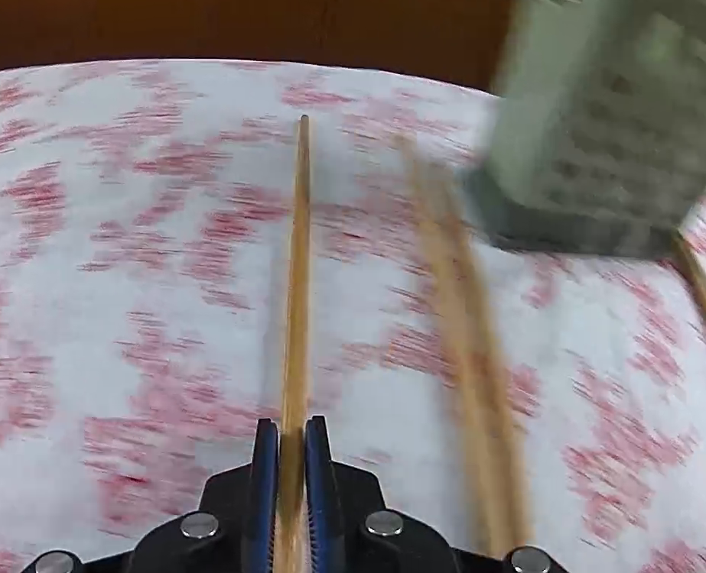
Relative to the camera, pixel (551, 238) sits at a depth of 8 in.
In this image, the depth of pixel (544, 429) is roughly 6 in.
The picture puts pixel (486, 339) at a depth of 6 in.
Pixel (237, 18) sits 45 in from the camera.
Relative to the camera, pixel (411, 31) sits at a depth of 47 in.
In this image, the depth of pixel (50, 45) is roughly 42 in.
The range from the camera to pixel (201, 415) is 5 in.
